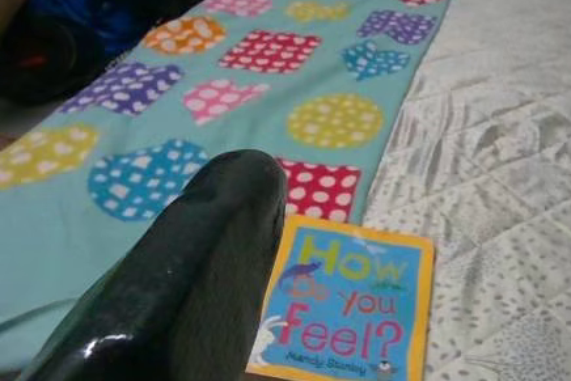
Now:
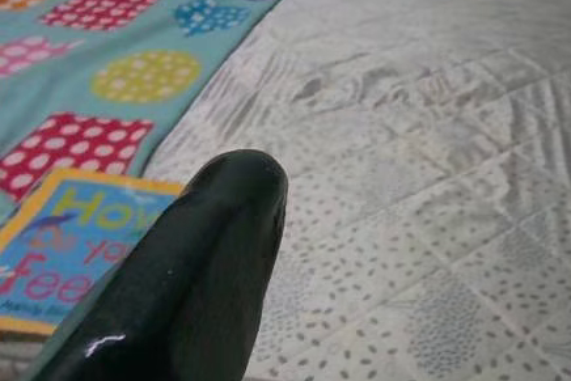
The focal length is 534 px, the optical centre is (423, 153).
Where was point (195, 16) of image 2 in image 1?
[360, 60]
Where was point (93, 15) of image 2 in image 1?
[266, 57]
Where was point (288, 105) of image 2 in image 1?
[474, 153]
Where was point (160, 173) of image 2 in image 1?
[377, 221]
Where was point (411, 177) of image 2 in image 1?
out of view
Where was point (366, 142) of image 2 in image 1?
[562, 194]
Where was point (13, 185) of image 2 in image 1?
hidden
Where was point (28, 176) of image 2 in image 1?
hidden
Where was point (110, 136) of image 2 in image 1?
[322, 182]
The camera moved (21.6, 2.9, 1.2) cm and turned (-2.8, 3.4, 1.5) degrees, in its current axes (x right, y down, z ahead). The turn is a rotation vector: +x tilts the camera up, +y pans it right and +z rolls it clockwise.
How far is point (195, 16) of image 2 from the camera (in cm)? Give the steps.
Same point in image 1: (360, 60)
Lens distortion: small
Without the rotation = (360, 60) rotated by (2.8, -3.4, -1.5) degrees = (324, 34)
Shift in x = 324 − 195 = 129 px
Pixels from centre = 324 − 423 = -99 px
Depth = (focal length × move right − pixels from centre × move ahead) / shift = (534 × 21.6 − (-99) × 1.2) / 129 = (11534.4 − (-118.8)) / 129 = 11653.2 / 129 = 90.3 cm
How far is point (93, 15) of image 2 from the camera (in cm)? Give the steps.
Same point in image 1: (266, 57)
Lens distortion: small
Without the rotation = (266, 57) rotated by (2.8, -3.4, -1.5) degrees = (226, 32)
Shift in x = 226 − 93 = 133 px
Pixels from centre = 226 − 423 = -197 px
Depth = (focal length × move right − pixels from centre × move ahead) / shift = (534 × 21.6 − (-197) × 1.2) / 133 = (11534.4 − (-236.4)) / 133 = 11770.8 / 133 = 88.5 cm
